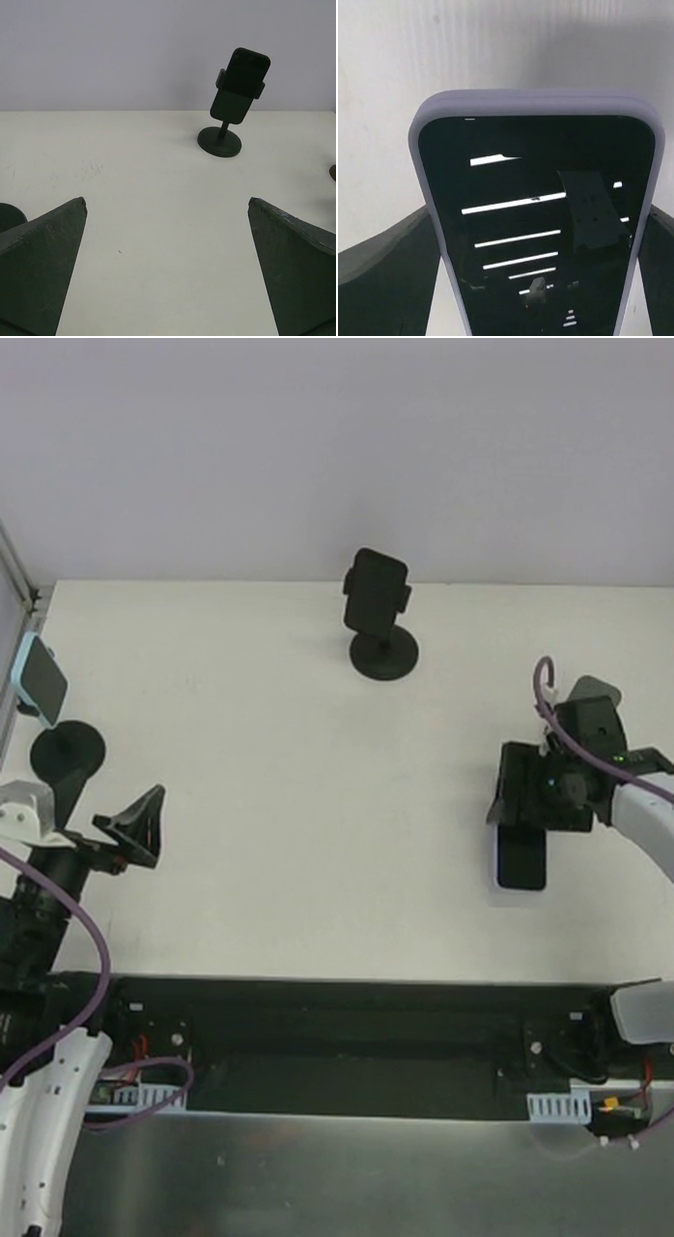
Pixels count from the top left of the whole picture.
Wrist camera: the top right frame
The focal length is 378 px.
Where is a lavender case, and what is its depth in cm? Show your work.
Pixel: (536, 246)
Opposite edges: (431, 217), (645, 225)
Size in pixels = √((645 - 431)² + (225 - 217)²) = 214 px
Real size ≈ 7.3 cm
Distance = focal length × real size / size in pixels = 378 × 7.3 / 214 = 12.9 cm
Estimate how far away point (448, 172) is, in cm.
11.8
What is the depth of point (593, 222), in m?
0.130
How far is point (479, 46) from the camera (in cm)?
19.8
